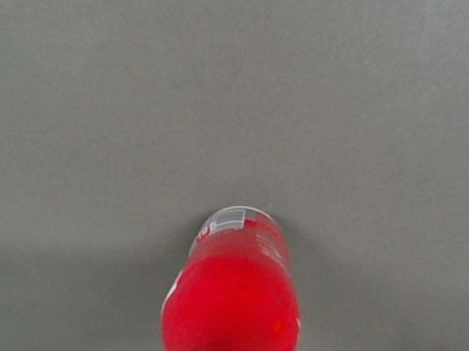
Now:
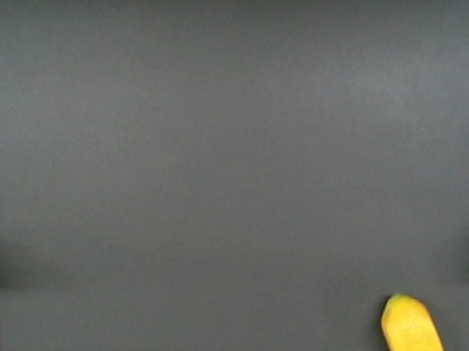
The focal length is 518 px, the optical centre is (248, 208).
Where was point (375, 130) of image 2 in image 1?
out of view
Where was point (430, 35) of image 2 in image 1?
out of view
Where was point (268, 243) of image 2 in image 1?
[435, 43]
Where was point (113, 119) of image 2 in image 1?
out of view
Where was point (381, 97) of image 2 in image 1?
out of view
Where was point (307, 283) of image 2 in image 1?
out of view
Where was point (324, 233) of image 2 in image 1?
out of view
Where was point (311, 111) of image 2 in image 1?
out of view
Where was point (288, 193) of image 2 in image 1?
out of view
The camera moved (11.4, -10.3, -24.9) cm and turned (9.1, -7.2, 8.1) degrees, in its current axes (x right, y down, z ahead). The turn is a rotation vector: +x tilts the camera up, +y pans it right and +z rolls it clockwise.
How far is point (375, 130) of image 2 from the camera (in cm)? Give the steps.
Match in image 1: out of view, so can't triangulate
Estimated depth: about 53.4 cm
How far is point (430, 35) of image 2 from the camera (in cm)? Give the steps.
Match in image 1: out of view, so can't triangulate
Estimated depth: about 52.8 cm
